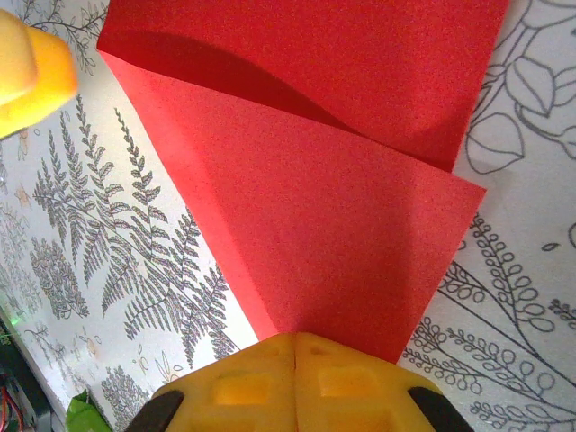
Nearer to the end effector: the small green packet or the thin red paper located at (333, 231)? Closer one's the thin red paper.
